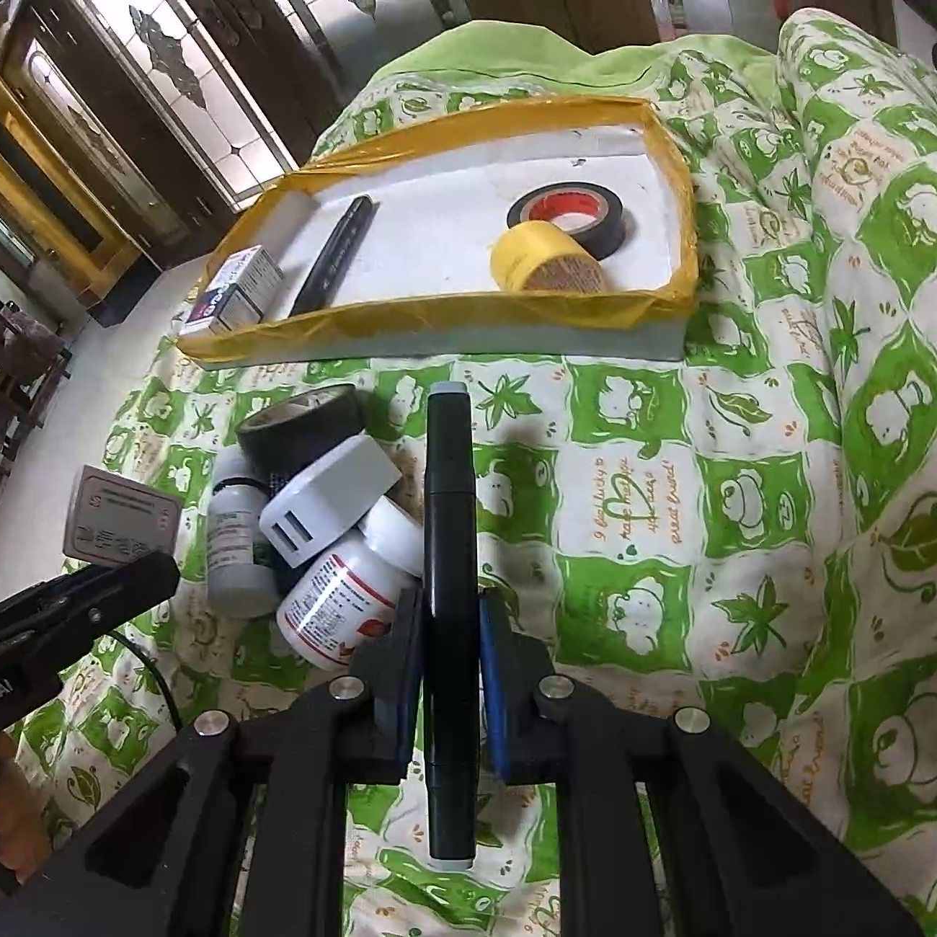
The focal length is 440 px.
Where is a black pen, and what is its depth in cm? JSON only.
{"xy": [338, 253], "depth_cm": 25.4}
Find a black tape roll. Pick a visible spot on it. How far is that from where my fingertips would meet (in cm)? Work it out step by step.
Where the fingertips would meet: pixel (455, 607), depth: about 12.9 cm
Black tape roll: pixel (302, 426), depth: about 17.3 cm
Forward = object depth - fingertip depth = 17.3 - 12.9 = 4.4 cm
Right of the fingertips: about -6.2 cm
Down from the fingertips: about -6.1 cm
Straight-line distance = sqrt(forward^2 + right^2 + down^2) = sqrt(4.4^2 + (-6.2)^2 + (-6.1)^2) = 9.7 cm
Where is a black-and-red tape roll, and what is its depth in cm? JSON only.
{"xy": [569, 210], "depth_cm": 20.7}
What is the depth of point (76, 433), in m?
1.594
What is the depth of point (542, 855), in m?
0.100
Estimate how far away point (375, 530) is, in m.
0.144
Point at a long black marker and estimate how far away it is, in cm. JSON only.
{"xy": [450, 520], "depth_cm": 12.0}
